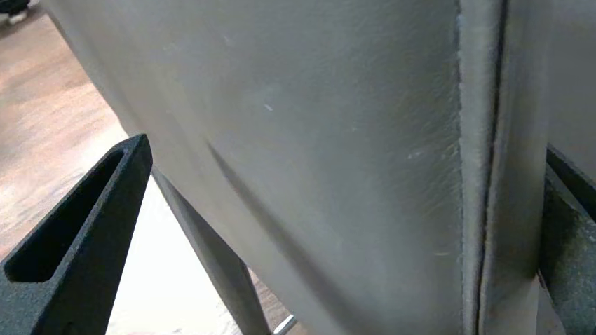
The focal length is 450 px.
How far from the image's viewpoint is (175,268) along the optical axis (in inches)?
36.18

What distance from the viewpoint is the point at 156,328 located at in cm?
83.1

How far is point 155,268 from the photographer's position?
93.3cm

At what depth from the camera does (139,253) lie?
3.195ft

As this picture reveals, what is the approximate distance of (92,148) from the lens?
51.55 inches

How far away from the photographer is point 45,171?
1.29 meters
